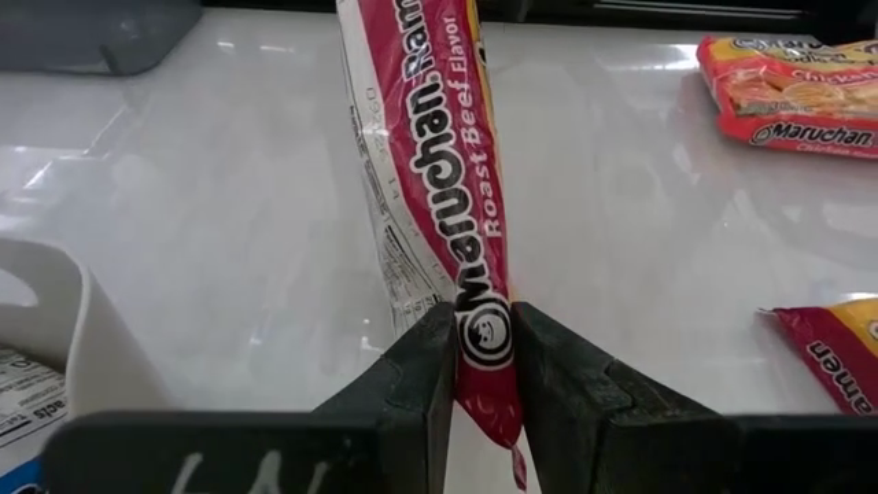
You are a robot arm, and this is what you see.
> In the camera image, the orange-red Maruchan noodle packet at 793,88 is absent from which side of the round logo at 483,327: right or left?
Left.
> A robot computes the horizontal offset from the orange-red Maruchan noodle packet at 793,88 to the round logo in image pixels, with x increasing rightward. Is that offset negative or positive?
Negative.
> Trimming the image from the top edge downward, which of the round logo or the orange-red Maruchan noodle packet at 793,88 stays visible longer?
The round logo.
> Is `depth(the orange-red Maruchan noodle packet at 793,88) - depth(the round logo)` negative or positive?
Positive.
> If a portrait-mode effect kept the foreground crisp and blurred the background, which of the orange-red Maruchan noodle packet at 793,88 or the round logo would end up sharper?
The round logo.
